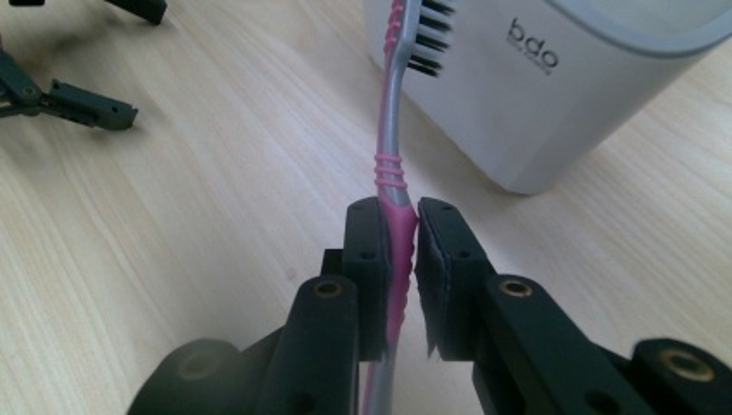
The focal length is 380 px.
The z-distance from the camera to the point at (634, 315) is 7.1 in.
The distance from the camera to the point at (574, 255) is 7.6 in.
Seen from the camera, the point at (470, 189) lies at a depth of 8.2 in.
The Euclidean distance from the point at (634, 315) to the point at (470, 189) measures 3.9 in.
